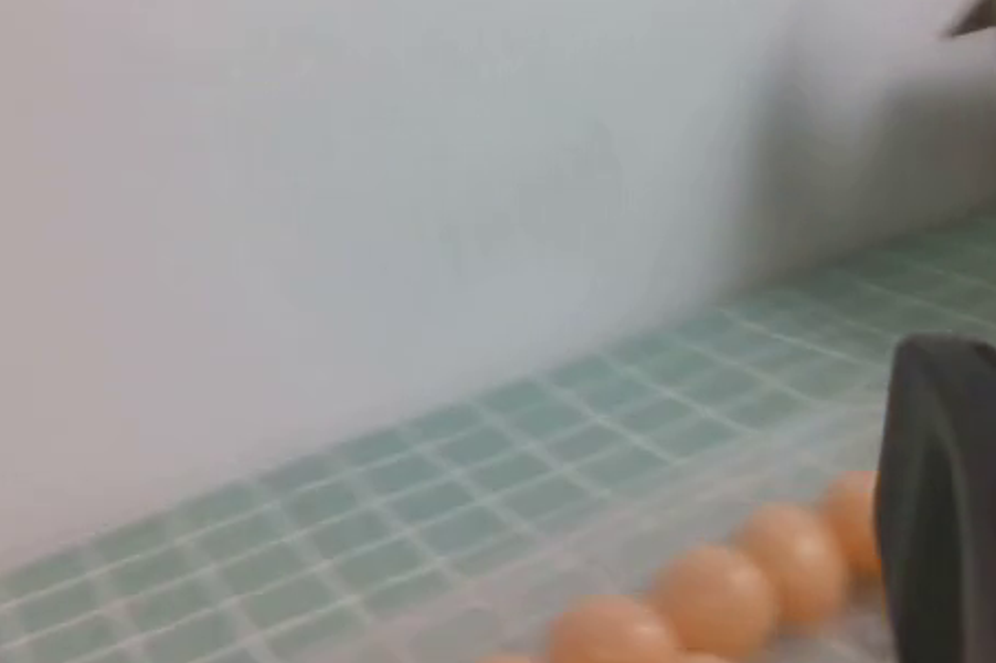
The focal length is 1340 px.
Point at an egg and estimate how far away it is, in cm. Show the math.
Pixel: (789, 542)
Edges: (767, 507), (832, 617)
Apparent size = sqrt((832 - 767)**2 + (617 - 507)**2) = 128 px
Physical size ~ 4.7 cm
Distance from the camera = focal length * physical size / apparent size = 1340 * 4.7 / 128 = 49.2 cm
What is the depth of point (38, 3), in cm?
64.4
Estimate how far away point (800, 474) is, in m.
0.553
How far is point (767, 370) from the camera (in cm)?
77.0
